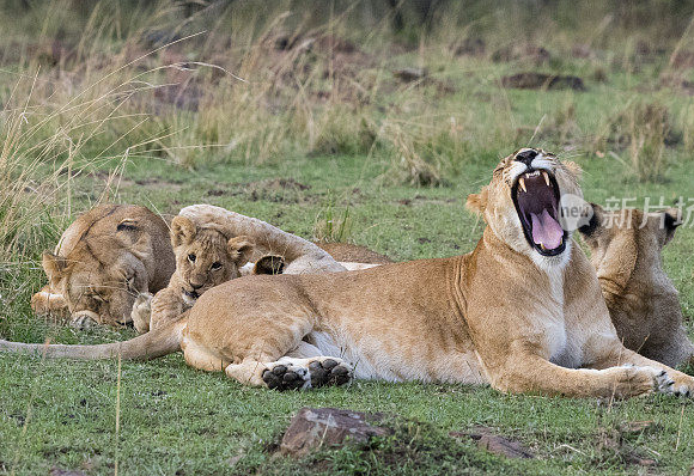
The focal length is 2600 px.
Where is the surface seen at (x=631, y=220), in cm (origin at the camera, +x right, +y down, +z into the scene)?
(131, -8, 1201)

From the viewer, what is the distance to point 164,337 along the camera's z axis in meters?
11.6

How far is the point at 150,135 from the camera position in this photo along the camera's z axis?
2210 cm

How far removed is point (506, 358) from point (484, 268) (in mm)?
586

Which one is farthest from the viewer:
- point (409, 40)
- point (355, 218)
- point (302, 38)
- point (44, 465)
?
point (409, 40)

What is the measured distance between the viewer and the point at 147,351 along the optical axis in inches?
455

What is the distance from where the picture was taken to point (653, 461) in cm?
894

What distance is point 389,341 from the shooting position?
1139cm

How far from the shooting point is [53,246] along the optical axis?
14.8 meters

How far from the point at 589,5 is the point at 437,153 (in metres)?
25.4

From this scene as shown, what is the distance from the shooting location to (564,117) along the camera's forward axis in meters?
25.9

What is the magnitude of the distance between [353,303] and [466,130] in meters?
12.2

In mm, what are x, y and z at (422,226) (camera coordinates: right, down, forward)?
(538, -81, 18438)

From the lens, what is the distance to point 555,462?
888cm

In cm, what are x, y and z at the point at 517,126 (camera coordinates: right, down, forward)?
(159, -104, 2429)

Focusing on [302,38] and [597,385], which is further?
[302,38]

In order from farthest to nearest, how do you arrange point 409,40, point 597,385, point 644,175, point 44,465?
point 409,40 → point 644,175 → point 597,385 → point 44,465

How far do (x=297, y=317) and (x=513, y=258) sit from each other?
974 mm

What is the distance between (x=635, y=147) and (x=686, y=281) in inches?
268

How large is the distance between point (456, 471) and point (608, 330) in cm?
290

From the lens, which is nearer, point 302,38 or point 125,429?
point 125,429

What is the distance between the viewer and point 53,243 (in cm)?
1480

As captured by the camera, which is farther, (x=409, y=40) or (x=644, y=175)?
(x=409, y=40)
